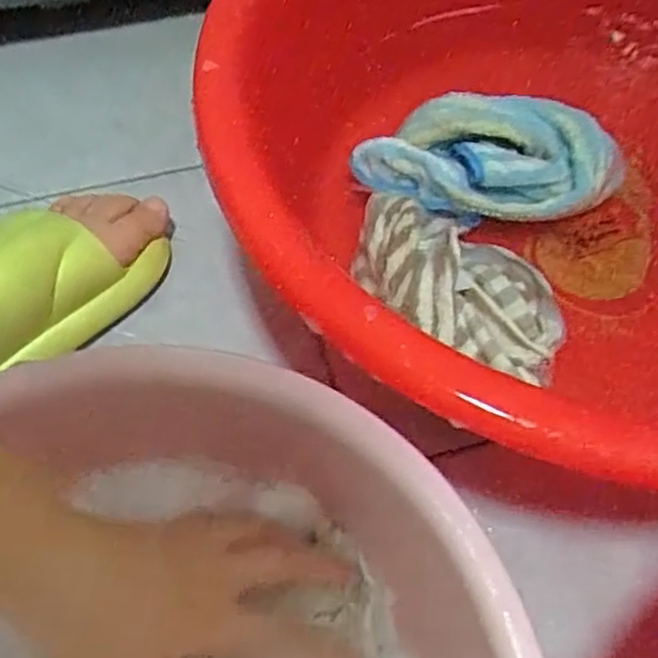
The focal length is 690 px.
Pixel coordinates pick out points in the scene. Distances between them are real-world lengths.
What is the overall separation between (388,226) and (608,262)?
0.17 m

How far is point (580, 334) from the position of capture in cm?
47.8

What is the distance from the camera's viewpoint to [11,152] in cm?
62.5

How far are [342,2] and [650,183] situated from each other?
26.8 centimetres

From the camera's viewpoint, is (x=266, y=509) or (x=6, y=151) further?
(x=6, y=151)

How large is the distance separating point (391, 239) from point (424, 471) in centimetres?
19.1

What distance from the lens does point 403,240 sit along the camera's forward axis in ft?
1.48

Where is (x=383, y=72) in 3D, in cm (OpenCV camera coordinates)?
(5.1, -24.1, 64.9)

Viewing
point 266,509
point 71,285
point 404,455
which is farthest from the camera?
point 71,285

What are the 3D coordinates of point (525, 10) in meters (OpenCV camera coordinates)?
(0.158, -0.255, 0.552)

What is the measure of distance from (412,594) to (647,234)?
0.31 metres

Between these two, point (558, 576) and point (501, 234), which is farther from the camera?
point (501, 234)

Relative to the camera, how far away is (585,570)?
0.44m

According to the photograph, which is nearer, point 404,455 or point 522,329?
point 404,455

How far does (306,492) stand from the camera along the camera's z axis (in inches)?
14.62

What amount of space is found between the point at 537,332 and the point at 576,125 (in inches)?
6.83

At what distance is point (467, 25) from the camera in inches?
22.46

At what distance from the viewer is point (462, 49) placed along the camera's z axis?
2.000 feet

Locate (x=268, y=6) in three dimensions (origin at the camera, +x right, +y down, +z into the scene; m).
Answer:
(-0.047, -0.247, 0.528)

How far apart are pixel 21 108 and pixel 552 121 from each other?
46.4cm

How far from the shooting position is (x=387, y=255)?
0.45 metres

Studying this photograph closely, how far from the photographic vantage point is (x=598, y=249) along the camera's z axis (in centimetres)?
50.3

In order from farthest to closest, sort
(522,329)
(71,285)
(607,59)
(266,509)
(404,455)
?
(607,59) → (71,285) → (522,329) → (266,509) → (404,455)
